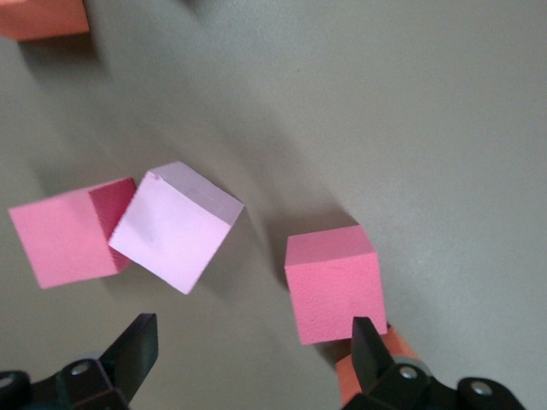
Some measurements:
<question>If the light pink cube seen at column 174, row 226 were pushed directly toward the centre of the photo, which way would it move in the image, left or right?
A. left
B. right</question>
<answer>B.</answer>
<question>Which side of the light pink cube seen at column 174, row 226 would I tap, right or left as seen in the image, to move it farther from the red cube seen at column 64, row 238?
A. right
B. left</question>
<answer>B.</answer>
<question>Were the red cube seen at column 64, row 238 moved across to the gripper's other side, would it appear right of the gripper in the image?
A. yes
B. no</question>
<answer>A.</answer>
